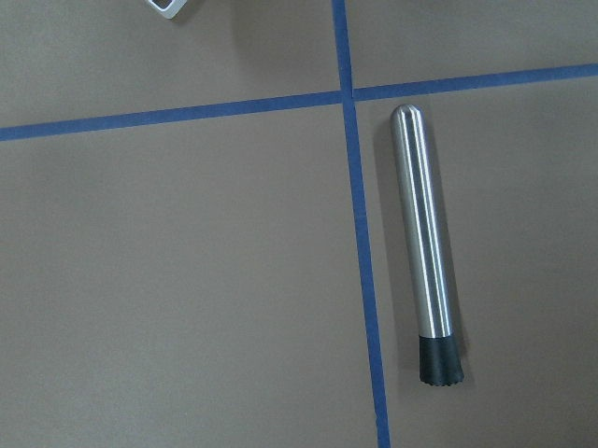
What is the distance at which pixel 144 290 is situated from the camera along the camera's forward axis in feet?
1.11

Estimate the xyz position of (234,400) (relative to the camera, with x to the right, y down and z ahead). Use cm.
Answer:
(-5.2, 13.8, 34.4)

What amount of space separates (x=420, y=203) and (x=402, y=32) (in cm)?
13.3

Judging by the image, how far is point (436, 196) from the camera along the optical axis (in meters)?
0.34

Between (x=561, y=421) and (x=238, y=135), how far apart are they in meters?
0.34

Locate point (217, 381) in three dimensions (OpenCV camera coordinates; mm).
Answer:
(-65, 122, 343)

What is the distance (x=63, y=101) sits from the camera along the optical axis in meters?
0.33

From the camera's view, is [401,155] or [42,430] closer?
[401,155]

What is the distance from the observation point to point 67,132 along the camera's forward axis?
13.12 inches

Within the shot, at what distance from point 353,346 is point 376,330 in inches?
0.85

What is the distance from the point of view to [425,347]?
1.074ft

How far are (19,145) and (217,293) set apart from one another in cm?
19.1

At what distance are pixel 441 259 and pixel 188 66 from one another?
241 millimetres

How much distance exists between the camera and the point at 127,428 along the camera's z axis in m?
0.34

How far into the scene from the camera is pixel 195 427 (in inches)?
13.58

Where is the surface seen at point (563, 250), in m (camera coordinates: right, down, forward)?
(0.208, 0.019, 0.341)

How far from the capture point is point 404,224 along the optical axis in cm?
33.0

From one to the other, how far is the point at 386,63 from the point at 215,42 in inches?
5.18

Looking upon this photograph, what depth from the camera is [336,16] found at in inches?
13.03
